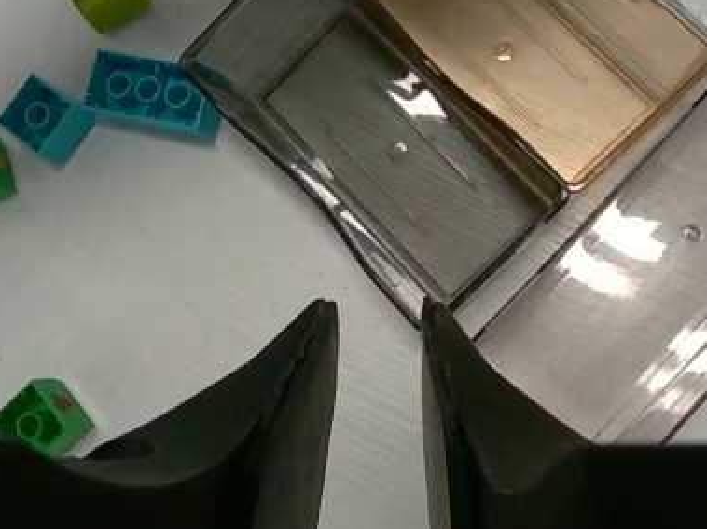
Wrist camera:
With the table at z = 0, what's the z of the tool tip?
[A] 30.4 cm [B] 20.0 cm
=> B
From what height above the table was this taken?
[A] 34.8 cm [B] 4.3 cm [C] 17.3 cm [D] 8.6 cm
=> A
